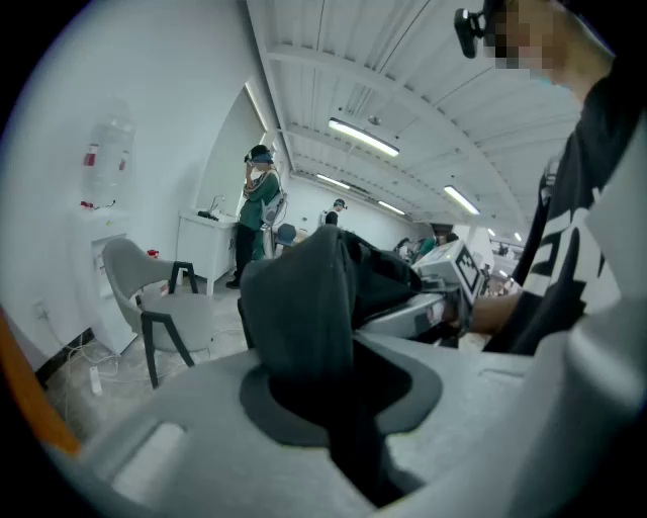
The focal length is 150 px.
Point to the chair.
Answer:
[162,304]

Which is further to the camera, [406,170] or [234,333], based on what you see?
[406,170]

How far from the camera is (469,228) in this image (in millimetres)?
4862

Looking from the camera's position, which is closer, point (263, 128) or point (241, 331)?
point (241, 331)

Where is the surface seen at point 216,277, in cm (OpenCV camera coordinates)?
(-159.9, 29.0, 188.8)

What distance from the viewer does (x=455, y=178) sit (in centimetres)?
310.6

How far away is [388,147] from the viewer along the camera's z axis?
2.534m

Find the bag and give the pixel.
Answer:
(303, 304)

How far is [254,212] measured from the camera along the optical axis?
2114 millimetres

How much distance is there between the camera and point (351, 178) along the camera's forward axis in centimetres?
591.2

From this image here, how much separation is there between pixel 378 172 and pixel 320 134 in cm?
240.3

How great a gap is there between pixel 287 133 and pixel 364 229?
4474mm

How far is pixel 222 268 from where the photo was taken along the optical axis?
207.3 centimetres

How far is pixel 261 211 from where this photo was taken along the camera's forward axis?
2169 millimetres

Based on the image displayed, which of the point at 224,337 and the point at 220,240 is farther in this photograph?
the point at 220,240

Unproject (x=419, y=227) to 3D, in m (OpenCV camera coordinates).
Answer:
(4.285, -1.444, 6.562)

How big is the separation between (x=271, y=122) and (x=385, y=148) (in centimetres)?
289.2

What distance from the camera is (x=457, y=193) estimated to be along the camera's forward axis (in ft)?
10.152

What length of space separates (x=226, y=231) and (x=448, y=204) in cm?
680.4
